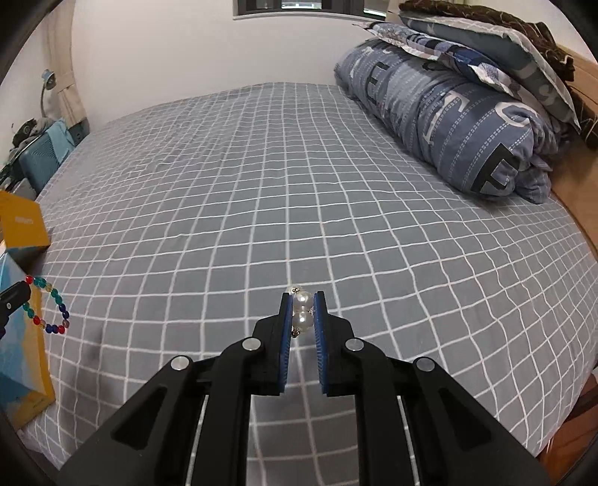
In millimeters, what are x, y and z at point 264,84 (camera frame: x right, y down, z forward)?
(-189, -731, 862)

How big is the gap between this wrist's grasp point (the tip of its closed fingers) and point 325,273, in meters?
0.146

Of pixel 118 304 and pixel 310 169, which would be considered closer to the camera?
pixel 118 304

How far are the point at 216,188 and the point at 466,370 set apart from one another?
1.608 ft

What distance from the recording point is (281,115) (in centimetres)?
70.8

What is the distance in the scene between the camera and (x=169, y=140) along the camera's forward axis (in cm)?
63.5

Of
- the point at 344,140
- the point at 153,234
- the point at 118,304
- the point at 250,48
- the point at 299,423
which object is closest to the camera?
the point at 299,423

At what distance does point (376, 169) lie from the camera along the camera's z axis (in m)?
0.471

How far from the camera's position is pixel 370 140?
0.599 m

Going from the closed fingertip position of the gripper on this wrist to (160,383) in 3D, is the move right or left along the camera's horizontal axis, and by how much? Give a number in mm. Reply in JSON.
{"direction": "left", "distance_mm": 42}

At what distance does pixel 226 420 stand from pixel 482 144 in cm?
47.2

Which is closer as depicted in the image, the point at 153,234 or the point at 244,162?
the point at 153,234

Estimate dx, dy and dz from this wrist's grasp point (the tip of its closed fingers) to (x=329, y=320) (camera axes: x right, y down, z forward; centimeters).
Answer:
(0.9, -0.6, -4.0)

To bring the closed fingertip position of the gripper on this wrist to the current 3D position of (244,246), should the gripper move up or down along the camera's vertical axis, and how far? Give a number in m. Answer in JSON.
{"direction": "up", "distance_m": 0.033}

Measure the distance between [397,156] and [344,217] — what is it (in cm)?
32.0

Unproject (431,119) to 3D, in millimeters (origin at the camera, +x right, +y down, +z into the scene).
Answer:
(273, -268, 392)

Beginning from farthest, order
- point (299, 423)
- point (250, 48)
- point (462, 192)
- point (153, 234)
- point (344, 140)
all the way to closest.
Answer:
point (250, 48) > point (344, 140) > point (462, 192) > point (153, 234) > point (299, 423)

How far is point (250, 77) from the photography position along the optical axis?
0.843 meters

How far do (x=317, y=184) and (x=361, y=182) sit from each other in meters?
0.087

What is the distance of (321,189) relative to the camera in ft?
1.334

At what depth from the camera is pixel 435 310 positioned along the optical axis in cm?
22.9

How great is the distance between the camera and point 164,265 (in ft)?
0.907

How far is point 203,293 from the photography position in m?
0.250

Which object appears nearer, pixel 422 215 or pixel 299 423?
pixel 299 423

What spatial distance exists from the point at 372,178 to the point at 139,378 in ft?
1.631

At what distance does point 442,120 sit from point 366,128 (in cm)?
33.2

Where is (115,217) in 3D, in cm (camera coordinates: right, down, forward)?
(-39.6, -5.5, 35.8)
